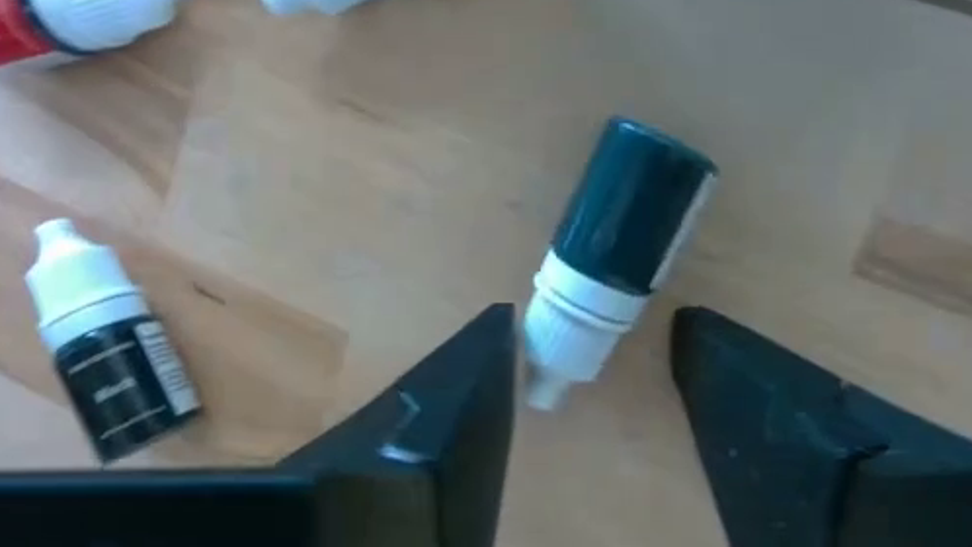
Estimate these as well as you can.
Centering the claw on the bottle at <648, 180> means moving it 0 centimeters right and 3 centimeters up.
